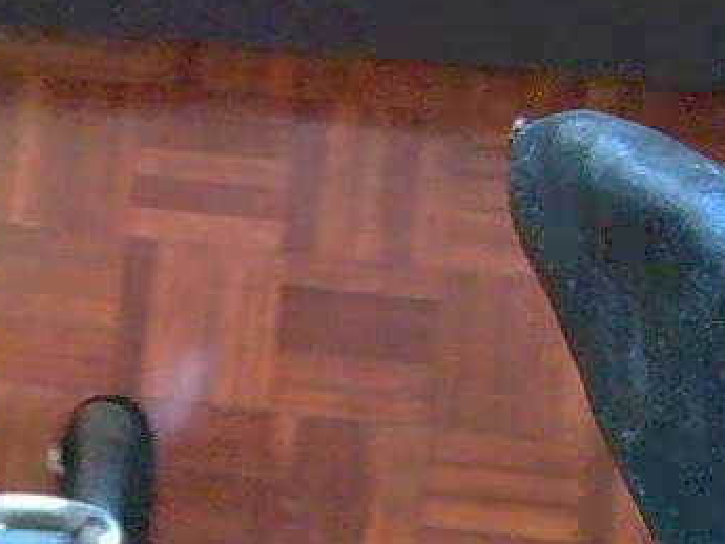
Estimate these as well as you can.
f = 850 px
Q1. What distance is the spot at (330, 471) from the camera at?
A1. 676 millimeters

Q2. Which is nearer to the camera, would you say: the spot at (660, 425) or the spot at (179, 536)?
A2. the spot at (660, 425)

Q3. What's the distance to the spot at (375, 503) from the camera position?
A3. 679 millimeters

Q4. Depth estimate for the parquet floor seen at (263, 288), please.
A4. 671 millimeters

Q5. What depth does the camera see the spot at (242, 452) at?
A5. 670 millimeters

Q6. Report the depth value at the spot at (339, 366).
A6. 676 millimeters

